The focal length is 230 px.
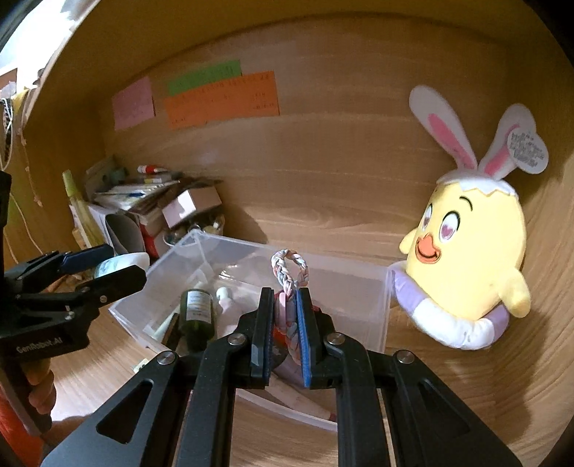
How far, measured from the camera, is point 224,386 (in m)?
0.05

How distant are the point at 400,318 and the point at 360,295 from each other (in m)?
0.06

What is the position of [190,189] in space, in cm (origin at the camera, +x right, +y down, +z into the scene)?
(-14.5, -6.7, 31.4)

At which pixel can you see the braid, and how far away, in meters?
[290,267], 0.145 meters

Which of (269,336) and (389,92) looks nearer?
(269,336)

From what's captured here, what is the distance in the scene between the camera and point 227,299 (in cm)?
25.5

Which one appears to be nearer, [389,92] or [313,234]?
[389,92]

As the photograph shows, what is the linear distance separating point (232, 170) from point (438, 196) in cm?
29.0

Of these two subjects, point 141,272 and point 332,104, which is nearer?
point 141,272

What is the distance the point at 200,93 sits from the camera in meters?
0.28

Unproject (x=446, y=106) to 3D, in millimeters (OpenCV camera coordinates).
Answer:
(174, -139, 170)

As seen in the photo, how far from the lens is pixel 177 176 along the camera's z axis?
37.3 cm

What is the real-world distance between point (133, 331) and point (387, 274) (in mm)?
256

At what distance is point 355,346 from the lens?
0.07 metres

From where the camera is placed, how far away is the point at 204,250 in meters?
0.31

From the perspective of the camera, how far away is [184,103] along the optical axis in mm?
300

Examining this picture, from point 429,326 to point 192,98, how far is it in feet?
1.39

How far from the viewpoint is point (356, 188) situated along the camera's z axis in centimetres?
29.7
